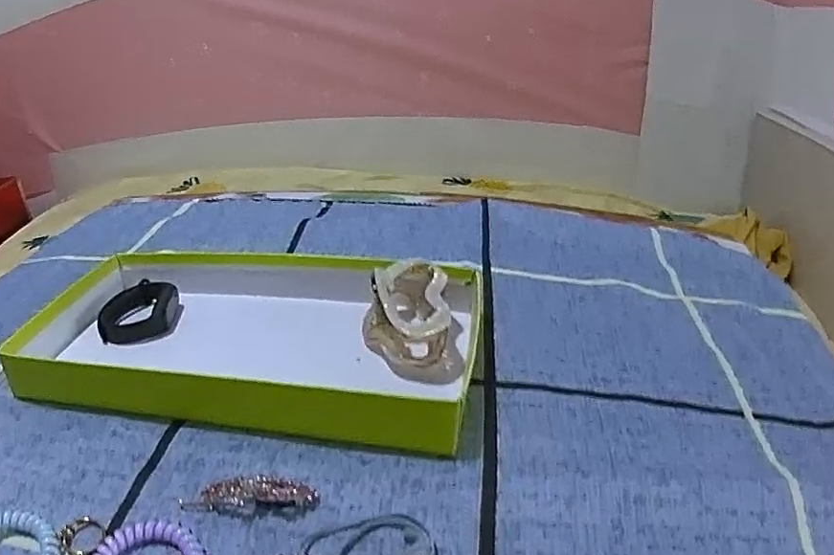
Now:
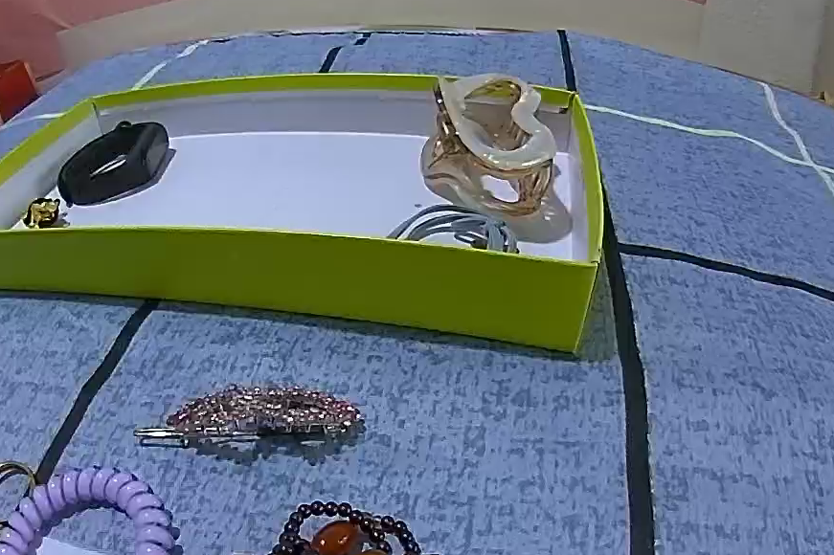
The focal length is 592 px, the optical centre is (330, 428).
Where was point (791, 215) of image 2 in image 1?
[645, 345]
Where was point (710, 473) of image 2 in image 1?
[536, 522]
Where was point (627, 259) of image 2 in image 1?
[500, 392]
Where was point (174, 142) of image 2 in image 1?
[182, 298]
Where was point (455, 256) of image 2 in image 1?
[378, 399]
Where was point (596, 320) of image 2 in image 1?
[469, 434]
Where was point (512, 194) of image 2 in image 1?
[423, 351]
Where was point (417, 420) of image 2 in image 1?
[350, 497]
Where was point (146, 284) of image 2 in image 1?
[175, 410]
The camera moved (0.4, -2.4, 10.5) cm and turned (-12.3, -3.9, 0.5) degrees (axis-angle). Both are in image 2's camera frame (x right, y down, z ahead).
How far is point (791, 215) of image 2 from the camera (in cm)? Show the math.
Same point in image 1: (645, 345)
Lens distortion: too large to triangulate
Depth by eye ~ 21.2 cm
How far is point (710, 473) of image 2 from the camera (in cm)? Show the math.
Same point in image 1: (536, 522)
Lens distortion: too large to triangulate
Depth by eye ~ 13.5 cm
